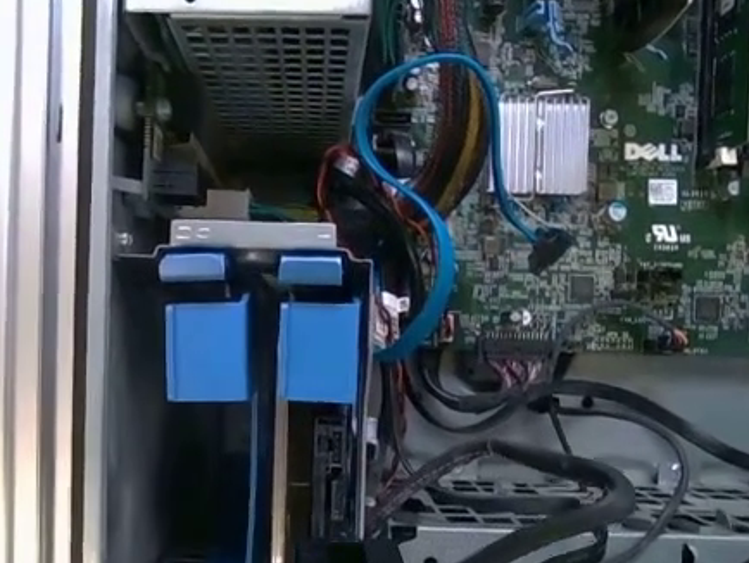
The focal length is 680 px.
(1) Within the frame, could more equal-width items be lined up side by side to the right of the green motherboard located at (704,228) than to its left?
(A) no
(B) yes
Solution: A
(2) Which half, top or bottom, does the green motherboard located at (704,228) occupy after the frame is given a three-quarter turn anticlockwise?
(A) top
(B) bottom
Solution: B
